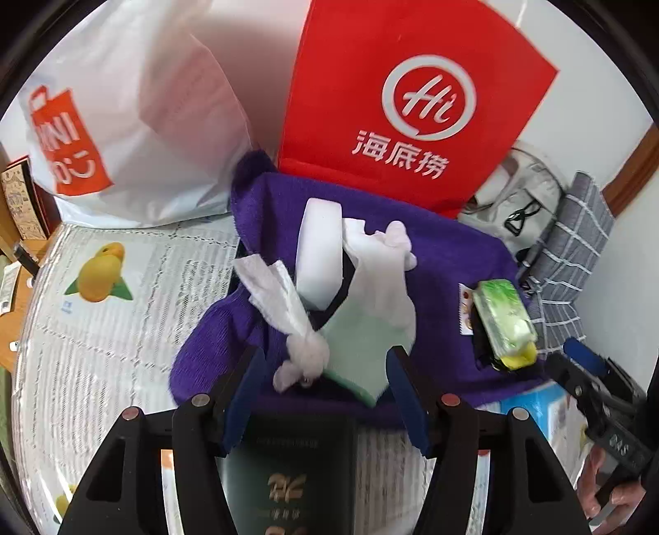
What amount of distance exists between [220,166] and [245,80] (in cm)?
13.8

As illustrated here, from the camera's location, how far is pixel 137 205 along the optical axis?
159mm

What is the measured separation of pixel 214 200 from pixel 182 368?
0.148 metres

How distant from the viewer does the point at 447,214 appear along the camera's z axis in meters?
0.275

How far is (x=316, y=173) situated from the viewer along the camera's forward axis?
23.6 cm

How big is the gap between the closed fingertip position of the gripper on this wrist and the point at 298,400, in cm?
4.0

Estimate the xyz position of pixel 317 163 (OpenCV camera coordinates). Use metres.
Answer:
(-0.008, -0.119, 0.226)

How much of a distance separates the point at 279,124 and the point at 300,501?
28.7cm

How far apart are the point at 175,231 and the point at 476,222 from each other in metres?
0.374

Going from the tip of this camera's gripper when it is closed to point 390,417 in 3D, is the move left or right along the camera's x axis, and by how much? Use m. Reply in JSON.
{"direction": "right", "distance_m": 0.045}

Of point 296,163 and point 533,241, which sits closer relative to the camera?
point 296,163

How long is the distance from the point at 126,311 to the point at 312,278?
16.1cm

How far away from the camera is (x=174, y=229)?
8.24 inches

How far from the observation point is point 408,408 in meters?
0.081

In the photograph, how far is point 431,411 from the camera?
0.226 feet

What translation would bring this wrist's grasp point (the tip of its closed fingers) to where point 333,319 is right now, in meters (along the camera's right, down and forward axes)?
(0.006, -0.011, 0.048)

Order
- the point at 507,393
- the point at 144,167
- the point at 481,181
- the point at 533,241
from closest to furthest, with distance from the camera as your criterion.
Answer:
the point at 144,167 < the point at 507,393 < the point at 481,181 < the point at 533,241

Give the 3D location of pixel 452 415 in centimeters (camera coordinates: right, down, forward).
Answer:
(4.0, 4.1, 6.5)

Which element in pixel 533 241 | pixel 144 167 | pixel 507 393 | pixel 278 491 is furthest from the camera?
pixel 533 241

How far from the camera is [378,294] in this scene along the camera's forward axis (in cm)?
17.9

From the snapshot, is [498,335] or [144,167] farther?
[498,335]

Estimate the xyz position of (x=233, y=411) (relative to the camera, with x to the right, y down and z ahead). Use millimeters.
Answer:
(-31, 42, 73)

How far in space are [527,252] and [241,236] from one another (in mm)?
381

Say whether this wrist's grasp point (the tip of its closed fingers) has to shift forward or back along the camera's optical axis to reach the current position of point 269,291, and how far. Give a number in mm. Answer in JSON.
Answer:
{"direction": "forward", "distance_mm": 32}

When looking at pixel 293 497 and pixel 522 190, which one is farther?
pixel 522 190

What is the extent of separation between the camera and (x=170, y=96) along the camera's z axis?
0.320ft

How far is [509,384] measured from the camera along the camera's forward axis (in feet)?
0.638
